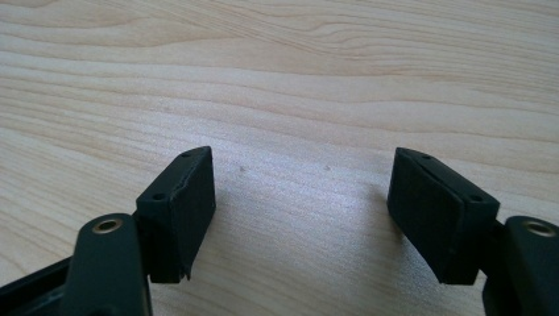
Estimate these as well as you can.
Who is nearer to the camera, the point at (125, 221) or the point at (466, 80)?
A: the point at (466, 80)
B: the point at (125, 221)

B

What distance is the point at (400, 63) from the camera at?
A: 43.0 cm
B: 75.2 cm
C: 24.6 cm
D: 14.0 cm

D

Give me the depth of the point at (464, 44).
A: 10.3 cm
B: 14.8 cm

B

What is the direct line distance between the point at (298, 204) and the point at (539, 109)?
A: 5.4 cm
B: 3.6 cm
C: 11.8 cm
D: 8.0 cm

C

